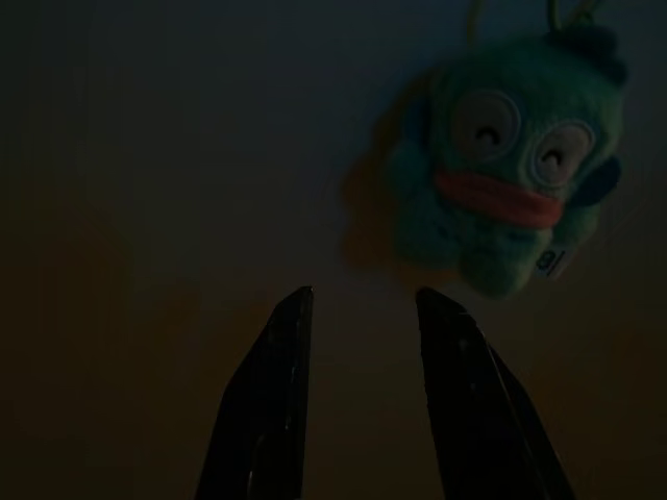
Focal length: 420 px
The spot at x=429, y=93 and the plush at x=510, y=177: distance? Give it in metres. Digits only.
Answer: 0.045
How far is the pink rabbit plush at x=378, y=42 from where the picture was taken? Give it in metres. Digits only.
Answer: No pink rabbit plush in this image
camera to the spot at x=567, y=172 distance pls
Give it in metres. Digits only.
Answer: 0.148
